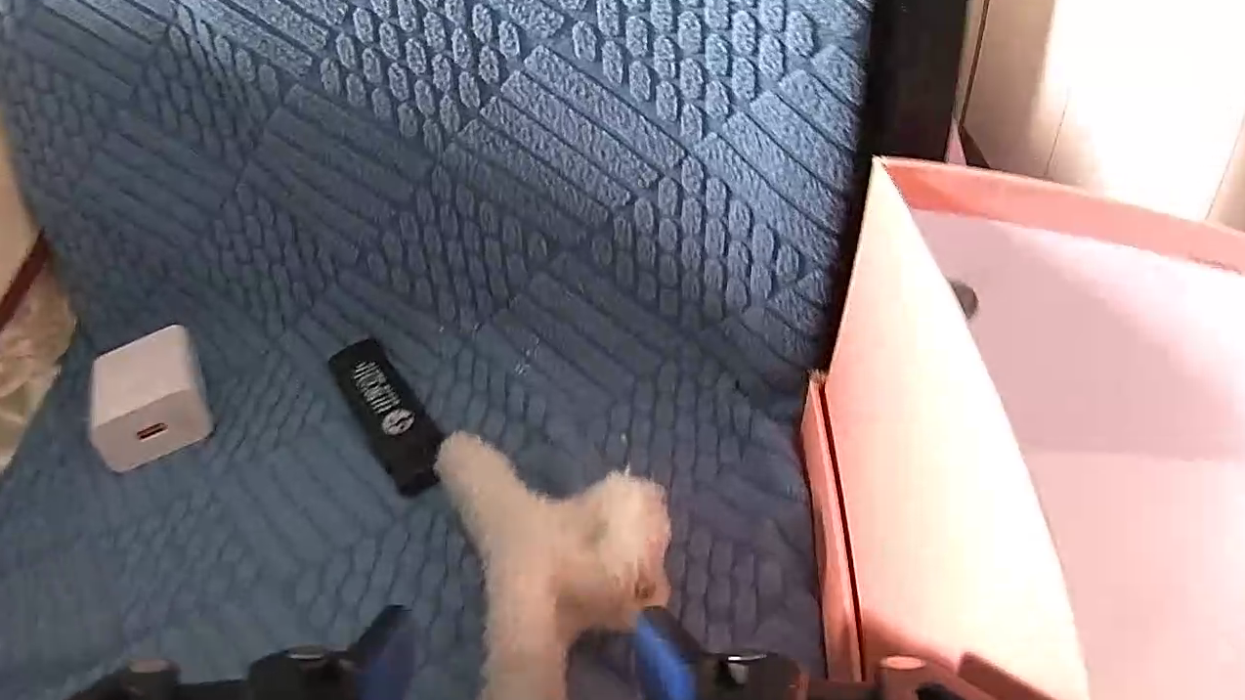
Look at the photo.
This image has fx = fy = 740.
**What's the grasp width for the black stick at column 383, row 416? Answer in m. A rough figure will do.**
0.02

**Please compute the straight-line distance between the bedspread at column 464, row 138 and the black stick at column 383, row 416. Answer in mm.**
96

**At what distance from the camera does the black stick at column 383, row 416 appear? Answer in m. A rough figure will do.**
0.25

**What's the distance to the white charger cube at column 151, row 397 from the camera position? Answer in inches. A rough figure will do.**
10

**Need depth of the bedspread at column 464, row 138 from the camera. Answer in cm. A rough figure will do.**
21

